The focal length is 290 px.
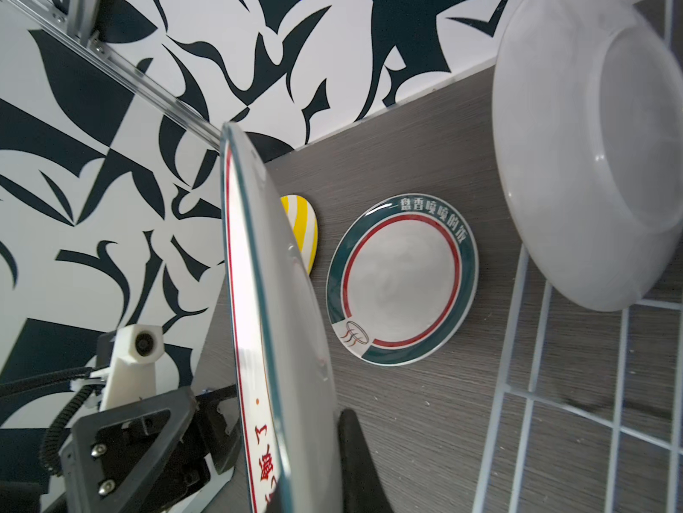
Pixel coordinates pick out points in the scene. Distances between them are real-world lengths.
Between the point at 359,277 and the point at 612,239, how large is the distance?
0.267 metres

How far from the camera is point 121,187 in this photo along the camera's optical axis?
23.15 inches

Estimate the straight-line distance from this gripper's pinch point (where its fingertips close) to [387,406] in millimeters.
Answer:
256

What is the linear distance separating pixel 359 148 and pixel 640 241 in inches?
16.41

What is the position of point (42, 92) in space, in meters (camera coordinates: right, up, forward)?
(-0.544, 0.278, 0.501)

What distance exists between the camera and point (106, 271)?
0.565 meters

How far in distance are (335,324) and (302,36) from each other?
426mm

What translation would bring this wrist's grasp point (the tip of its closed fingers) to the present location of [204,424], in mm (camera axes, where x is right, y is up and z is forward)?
(-103, -64, 113)

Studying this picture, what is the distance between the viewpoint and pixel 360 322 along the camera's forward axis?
36.8 cm

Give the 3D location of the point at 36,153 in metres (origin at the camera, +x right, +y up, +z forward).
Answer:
(-0.547, 0.173, 0.494)

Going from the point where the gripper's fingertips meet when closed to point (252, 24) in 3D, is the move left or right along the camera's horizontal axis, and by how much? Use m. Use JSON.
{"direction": "left", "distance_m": 0.147}

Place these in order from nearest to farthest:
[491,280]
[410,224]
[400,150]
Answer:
[491,280], [410,224], [400,150]

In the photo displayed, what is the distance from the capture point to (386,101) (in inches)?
21.10

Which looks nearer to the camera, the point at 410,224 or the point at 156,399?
the point at 156,399

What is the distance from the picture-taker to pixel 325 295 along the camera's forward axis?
446 millimetres

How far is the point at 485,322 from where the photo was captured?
28.8cm

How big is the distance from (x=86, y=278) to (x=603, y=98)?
74.9 cm

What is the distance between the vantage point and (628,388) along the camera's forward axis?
0.214 m

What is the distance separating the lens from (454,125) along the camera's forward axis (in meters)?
0.400

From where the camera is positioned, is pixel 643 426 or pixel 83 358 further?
pixel 83 358

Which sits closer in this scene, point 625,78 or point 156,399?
point 625,78

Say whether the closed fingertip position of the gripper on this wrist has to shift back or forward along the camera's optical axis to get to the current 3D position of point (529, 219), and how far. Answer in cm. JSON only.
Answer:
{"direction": "forward", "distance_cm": 6.1}

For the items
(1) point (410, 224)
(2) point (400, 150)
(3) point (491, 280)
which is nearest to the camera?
(3) point (491, 280)

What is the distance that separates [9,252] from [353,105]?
653 millimetres

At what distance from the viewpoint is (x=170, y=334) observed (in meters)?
0.651

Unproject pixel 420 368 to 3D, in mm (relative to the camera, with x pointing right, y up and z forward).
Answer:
(85, -114, 313)

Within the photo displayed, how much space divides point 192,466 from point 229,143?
8.6cm
